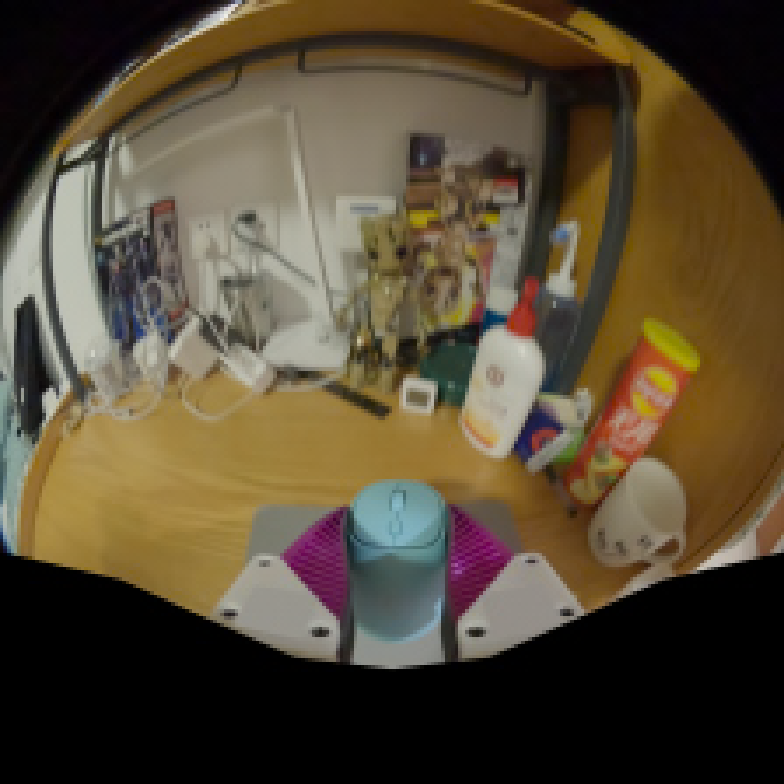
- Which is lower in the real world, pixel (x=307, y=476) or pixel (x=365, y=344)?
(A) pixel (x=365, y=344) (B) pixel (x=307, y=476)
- B
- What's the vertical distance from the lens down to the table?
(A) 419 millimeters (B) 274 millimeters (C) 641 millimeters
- B
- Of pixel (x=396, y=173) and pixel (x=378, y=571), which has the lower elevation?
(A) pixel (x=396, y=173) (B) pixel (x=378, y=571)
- B
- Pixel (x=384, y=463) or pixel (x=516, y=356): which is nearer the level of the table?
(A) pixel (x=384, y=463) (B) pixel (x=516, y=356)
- A
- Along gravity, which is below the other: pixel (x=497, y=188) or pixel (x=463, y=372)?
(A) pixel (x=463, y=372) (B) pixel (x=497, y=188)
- A
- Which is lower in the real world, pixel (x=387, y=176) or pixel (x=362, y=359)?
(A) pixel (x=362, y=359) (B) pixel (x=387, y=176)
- A
